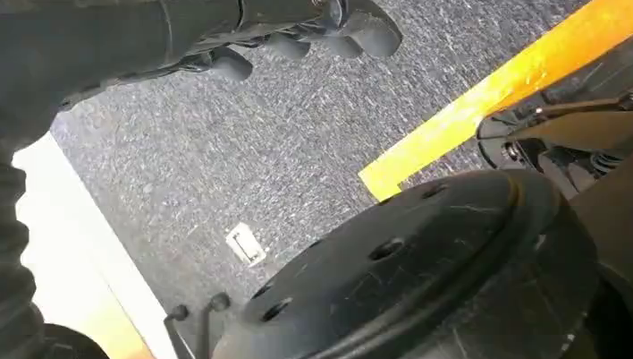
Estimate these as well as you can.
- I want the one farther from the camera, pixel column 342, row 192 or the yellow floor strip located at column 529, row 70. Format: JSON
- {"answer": "pixel column 342, row 192"}
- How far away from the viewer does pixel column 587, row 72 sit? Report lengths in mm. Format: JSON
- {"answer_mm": 118}
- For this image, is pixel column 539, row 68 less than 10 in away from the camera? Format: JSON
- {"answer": true}
